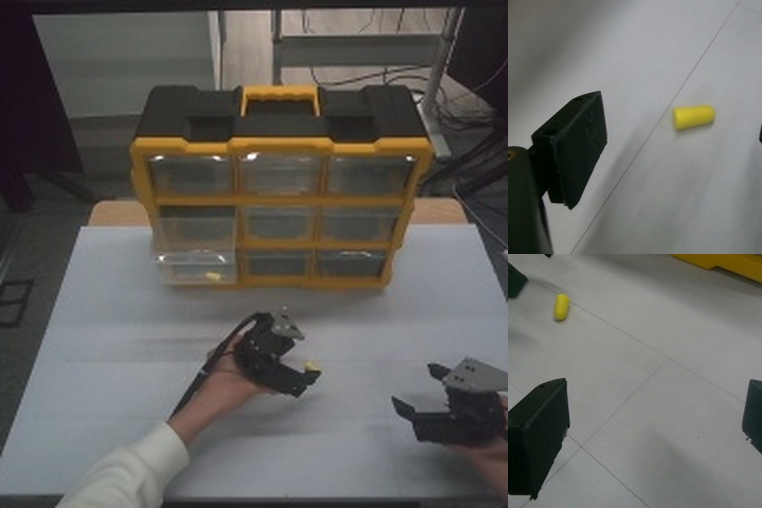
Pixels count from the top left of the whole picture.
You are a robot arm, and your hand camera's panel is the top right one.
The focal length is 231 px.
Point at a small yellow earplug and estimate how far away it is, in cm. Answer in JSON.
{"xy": [694, 115], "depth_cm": 13.0}
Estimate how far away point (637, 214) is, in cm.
11.9
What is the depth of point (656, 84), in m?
0.15
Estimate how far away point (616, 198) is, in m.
0.12
